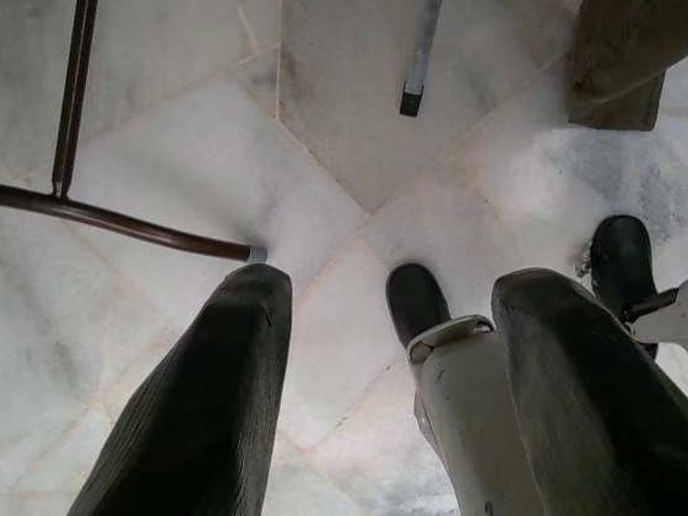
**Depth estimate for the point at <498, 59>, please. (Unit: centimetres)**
61.9 centimeters

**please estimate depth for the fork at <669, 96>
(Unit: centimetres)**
No fork visible

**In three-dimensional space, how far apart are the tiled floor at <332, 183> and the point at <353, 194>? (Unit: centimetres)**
3.0 centimeters

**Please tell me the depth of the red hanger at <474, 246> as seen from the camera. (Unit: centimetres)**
Not in frame

